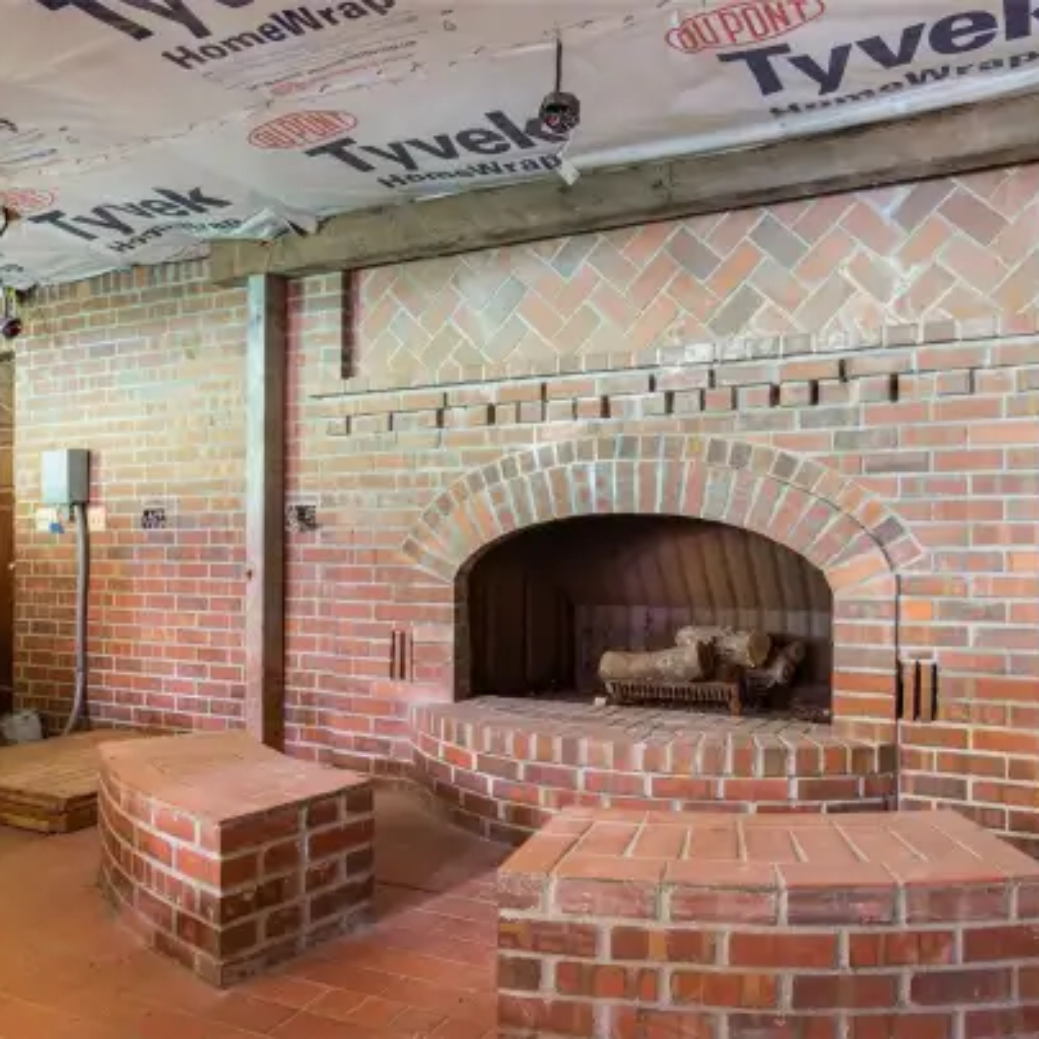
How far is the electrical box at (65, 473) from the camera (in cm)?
451.6
